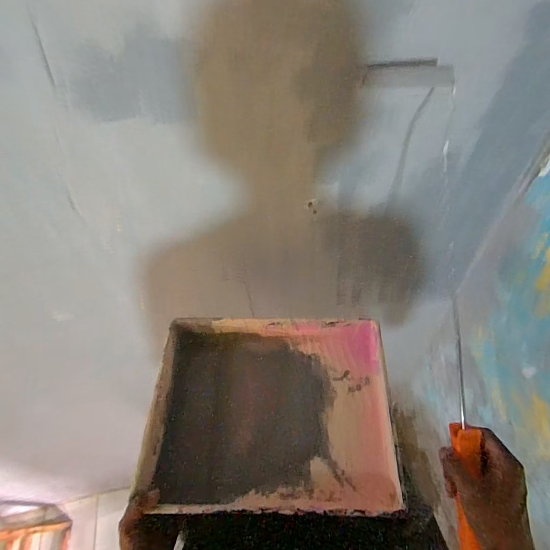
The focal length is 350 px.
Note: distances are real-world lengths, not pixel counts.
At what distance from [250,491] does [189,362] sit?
214mm

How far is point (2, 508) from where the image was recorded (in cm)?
201.4

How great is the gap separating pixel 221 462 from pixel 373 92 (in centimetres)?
60.2

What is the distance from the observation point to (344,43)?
47.9 centimetres

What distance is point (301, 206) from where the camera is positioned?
0.686 meters

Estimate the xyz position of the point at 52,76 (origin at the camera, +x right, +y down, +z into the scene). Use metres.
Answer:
(-0.272, -0.243, 0.434)

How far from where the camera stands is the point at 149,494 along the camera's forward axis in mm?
472

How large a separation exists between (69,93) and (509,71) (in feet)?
2.108

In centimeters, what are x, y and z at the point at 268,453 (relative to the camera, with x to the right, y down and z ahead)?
(-1.0, 26.6, 52.7)

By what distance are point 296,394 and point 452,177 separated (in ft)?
1.761

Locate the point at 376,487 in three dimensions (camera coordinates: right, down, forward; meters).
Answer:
(0.135, 0.282, 0.471)

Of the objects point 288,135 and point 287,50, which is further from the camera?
point 288,135

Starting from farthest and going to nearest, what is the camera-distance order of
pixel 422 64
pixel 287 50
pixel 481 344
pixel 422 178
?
pixel 481 344 → pixel 422 178 → pixel 422 64 → pixel 287 50

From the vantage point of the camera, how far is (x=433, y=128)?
1.968ft

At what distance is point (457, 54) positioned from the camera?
526 mm

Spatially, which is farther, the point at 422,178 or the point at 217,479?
the point at 422,178

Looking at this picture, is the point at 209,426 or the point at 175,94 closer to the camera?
the point at 175,94

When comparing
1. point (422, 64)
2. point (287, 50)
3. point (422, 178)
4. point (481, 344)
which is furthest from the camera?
point (481, 344)

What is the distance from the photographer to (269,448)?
532mm

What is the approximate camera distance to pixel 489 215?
0.851 metres

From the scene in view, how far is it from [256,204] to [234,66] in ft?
0.804

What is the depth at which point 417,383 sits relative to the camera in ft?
3.884

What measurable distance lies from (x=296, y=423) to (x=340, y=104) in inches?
19.53
